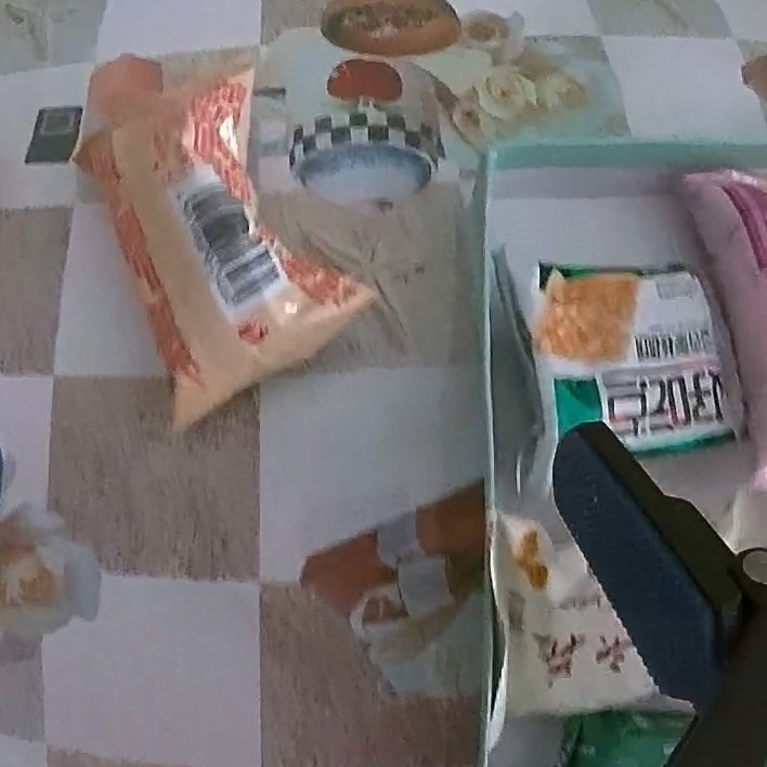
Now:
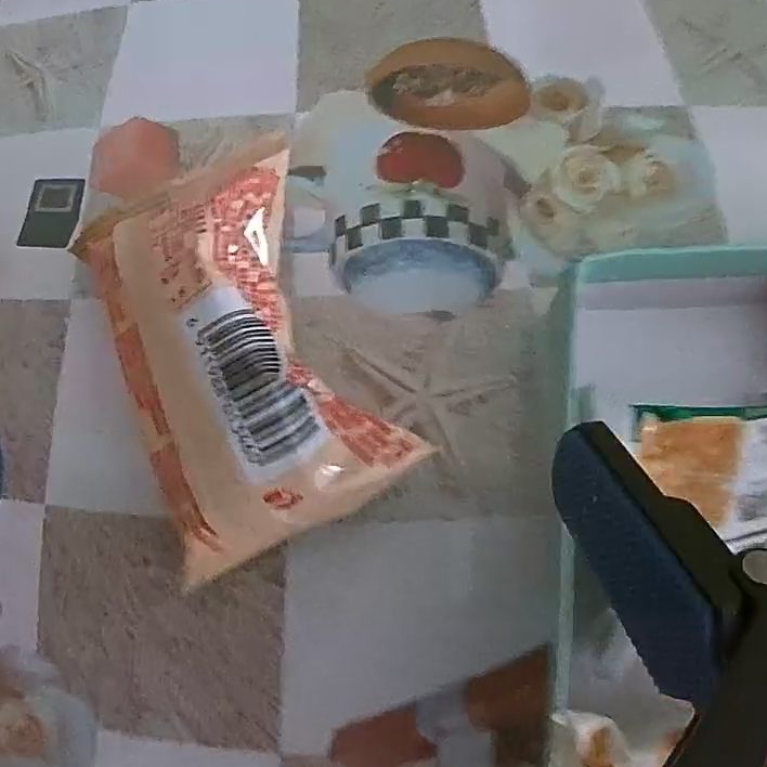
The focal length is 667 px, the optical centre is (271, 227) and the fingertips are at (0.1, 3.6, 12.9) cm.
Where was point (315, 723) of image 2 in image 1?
[290, 551]
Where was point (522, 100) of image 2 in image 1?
[453, 31]
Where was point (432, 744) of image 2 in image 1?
[393, 570]
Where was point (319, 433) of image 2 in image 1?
[281, 280]
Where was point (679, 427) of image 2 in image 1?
[583, 282]
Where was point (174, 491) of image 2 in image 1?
[166, 338]
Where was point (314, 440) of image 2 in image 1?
[277, 284]
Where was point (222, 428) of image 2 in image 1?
[204, 278]
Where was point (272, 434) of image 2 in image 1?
[244, 278]
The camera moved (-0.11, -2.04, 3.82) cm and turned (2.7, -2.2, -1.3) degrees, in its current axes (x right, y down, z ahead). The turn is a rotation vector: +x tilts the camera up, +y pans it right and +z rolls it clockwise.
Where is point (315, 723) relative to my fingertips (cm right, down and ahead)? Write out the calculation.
In image 1: (290, 551)
Lens distortion: too large to triangulate
Depth by eye ≈ 12.7 cm
Right of the camera ≈ 1.1 cm
Down from the camera ≈ 11.8 cm
Offset = (right, down, depth) - fingertips = (1.1, 11.8, 12.7) - (0.1, 3.6, 12.9) = (1.0, 8.2, -0.2) cm
Between the fingers? no
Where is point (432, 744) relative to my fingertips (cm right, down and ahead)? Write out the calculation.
In image 1: (393, 570)
Lens distortion: too large to triangulate
Depth by eye ≈ 12.0 cm
Right of the camera ≈ 3.8 cm
Down from the camera ≈ 12.3 cm
Offset = (right, down, depth) - fingertips = (3.8, 12.3, 12.0) - (0.1, 3.6, 12.9) = (3.7, 8.7, -0.9) cm
Between the fingers? no
